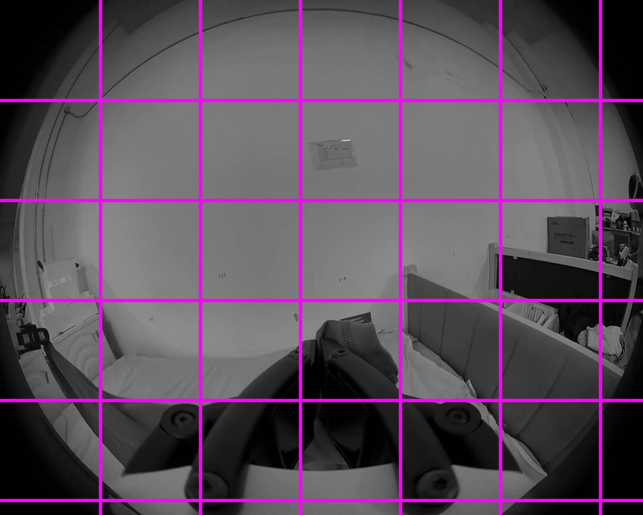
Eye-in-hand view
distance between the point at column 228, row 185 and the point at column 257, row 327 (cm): 76.3
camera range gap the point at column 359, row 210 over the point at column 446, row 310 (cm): 35.3
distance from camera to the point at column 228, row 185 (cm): 85.5
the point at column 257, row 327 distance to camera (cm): 95.0
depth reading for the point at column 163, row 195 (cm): 81.0
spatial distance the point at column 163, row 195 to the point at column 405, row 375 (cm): 148.5
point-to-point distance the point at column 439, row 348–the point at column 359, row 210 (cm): 73.8
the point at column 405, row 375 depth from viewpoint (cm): 58.7
